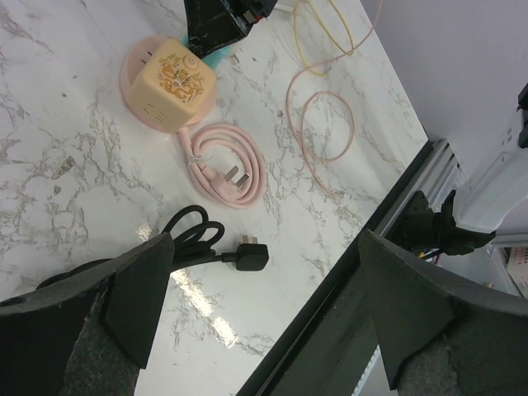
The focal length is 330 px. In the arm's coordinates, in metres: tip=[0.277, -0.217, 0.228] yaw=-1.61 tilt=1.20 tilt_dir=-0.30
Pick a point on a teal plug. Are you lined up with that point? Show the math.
Teal plug: at (213, 59)
Going straight down, the gripper lands at: (146, 261)
Offset right in the picture ≈ 0.029 m
Offset up in the picture ≈ 0.200 m
Picture right, in the arm's axes = (cos(yaw), sin(yaw)) = (cos(-1.61), sin(-1.61)) = (-0.039, -0.999)
Picture up, in the arm's axes = (-sin(yaw), cos(yaw)) = (0.999, -0.039)
Move = offset right · picture right + offset up · picture up = 0.029 · (-0.039, -0.999) + 0.200 · (0.999, -0.039) = (0.199, -0.037) m
Target = tip + move = (0.277, -0.217) + (0.199, -0.037) = (0.476, -0.254) m
Length of the move = √(0.199² + (-0.037)²) = 0.202 m
Lined up (within 0.02 m)? 0.202 ≥ 0.02, so no
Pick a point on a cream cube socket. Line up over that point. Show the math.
Cream cube socket: at (167, 86)
Going straight down, the gripper lands at: (146, 261)
Offset right in the picture ≈ -0.018 m (measured in the arm's xy plane; from this camera angle, the point appears right of the landing spot)
Offset up in the picture ≈ 0.143 m
Picture right, in the arm's axes = (cos(yaw), sin(yaw)) = (cos(-1.61), sin(-1.61)) = (-0.039, -0.999)
Picture up, in the arm's axes = (-sin(yaw), cos(yaw)) = (0.999, -0.039)
Move = offset right · picture right + offset up · picture up = -0.018 · (-0.039, -0.999) + 0.143 · (0.999, -0.039) = (0.144, 0.012) m
Target = tip + move = (0.277, -0.217) + (0.144, 0.012) = (0.421, -0.205) m
Length of the move = √(0.144² + 0.012²) = 0.144 m
Lined up before the move (within 0.02 m)? 0.144 ≥ 0.02, so no
